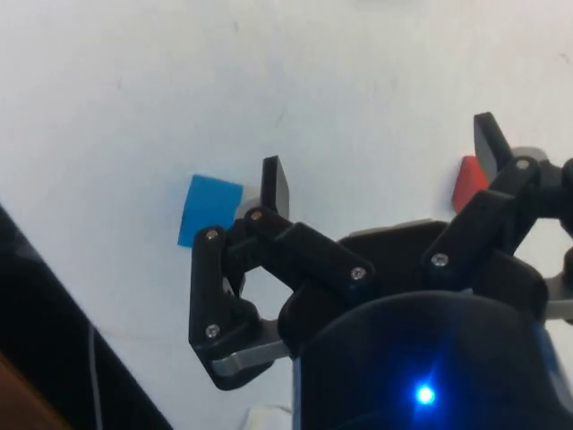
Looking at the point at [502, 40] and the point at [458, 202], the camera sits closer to the point at [502, 40].
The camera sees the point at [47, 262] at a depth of 24 inches.
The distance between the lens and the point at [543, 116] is 18 inches.
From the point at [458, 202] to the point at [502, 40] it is 6 inches.
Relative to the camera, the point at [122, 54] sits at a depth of 17 inches.
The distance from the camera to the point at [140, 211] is 22 inches.
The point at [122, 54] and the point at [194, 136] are 4 inches apart.
